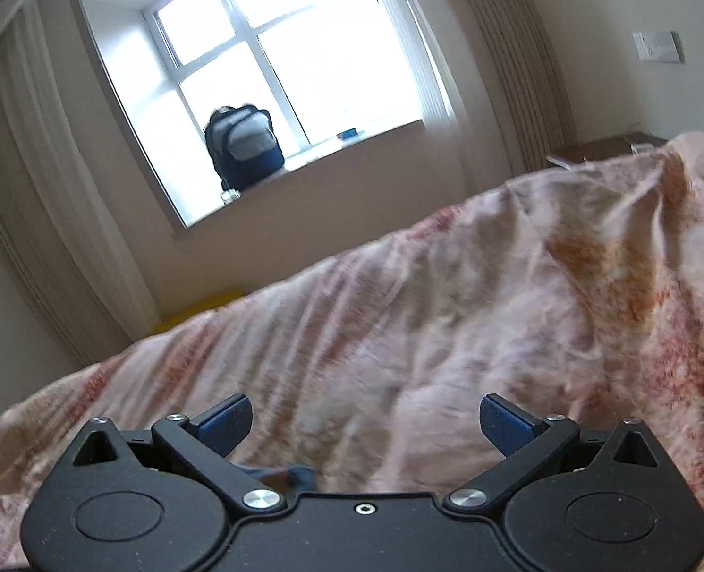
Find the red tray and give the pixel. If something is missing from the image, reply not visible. not visible
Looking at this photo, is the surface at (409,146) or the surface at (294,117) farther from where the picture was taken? surface at (294,117)
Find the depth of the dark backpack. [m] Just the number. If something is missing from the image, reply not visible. 1.54
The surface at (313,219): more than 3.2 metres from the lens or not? Nope.
